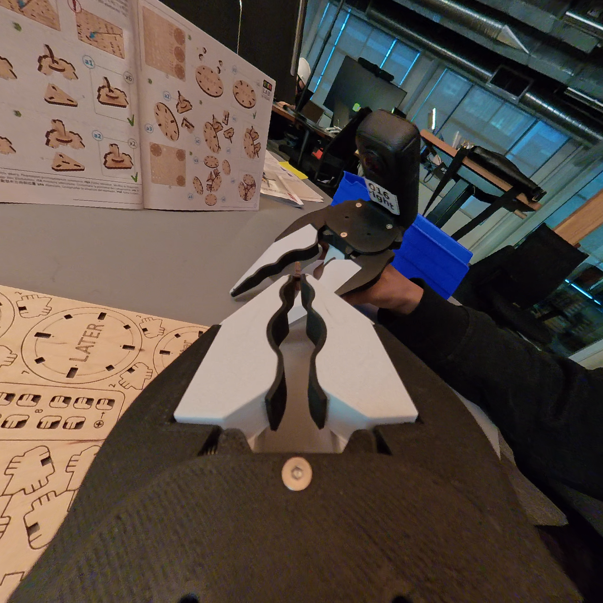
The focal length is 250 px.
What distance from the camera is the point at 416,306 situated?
28.5cm

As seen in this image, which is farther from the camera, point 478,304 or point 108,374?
point 478,304

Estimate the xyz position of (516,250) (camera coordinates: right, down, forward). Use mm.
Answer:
(1667, -393, 1962)

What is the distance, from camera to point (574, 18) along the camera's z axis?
2773mm

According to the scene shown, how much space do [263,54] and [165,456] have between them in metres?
0.447

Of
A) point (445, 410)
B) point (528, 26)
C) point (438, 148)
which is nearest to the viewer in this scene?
point (445, 410)

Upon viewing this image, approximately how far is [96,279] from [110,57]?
181 millimetres

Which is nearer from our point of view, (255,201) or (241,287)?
(241,287)

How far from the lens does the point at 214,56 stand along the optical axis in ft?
0.869

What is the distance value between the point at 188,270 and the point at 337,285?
140 millimetres

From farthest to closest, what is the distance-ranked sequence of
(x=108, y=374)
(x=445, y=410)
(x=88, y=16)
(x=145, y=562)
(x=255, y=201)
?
(x=255, y=201)
(x=88, y=16)
(x=108, y=374)
(x=445, y=410)
(x=145, y=562)

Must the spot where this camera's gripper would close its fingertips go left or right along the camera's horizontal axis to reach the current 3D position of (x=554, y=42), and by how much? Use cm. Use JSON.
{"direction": "right", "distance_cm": 342.8}

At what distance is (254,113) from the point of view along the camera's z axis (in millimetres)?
333

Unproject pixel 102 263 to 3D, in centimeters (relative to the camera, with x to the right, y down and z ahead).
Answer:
(-15.4, -3.0, 19.6)

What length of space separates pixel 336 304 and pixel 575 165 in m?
7.346

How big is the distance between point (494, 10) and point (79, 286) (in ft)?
20.070

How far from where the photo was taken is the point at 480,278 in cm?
224.6

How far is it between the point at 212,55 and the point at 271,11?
0.427ft

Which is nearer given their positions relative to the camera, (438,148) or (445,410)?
(445,410)

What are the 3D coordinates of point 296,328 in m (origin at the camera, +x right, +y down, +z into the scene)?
(-0.006, 0.028, 0.255)

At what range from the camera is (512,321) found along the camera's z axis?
1.776 metres

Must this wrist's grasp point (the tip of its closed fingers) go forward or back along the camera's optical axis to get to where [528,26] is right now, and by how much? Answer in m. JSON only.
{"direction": "forward", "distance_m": 3.356}

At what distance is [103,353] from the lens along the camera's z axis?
15.0 cm

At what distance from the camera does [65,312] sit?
15.5 centimetres

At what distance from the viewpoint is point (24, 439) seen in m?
0.110

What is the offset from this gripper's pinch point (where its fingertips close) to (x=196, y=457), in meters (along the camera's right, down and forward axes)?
(-0.023, 0.049, -0.096)

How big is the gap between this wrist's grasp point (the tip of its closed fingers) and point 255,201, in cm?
29.3
